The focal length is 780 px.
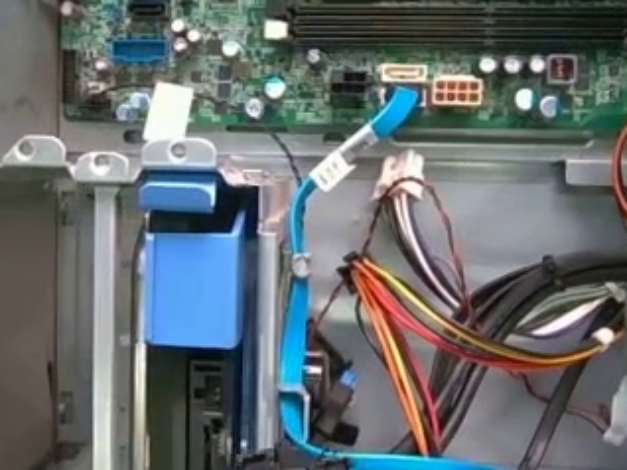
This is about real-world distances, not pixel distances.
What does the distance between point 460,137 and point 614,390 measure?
0.122 m

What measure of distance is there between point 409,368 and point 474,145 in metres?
0.106

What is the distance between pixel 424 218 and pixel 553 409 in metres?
0.092

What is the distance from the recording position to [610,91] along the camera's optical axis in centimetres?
31.8

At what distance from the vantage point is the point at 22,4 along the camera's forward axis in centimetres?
28.4

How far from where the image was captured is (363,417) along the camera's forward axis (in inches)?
13.61

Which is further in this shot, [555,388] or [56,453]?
[555,388]

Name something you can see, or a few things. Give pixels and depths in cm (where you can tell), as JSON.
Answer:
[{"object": "light blue data cable", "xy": [294, 340]}, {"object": "carrier", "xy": [194, 273], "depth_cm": 18.1}]

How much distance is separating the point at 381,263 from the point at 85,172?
17.5cm

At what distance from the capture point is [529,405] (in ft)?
1.125

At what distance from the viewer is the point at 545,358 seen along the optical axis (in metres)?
0.265

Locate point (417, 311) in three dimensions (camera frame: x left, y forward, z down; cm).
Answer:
(-3.4, 26.9, 2.5)

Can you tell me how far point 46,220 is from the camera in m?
0.323

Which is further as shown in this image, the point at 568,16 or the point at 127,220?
the point at 568,16

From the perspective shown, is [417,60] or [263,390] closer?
[263,390]

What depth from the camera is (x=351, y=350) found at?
34.3 cm

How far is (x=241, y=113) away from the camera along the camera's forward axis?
0.321 metres

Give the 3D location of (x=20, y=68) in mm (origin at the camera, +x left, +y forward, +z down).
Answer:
(111, 285, -63)
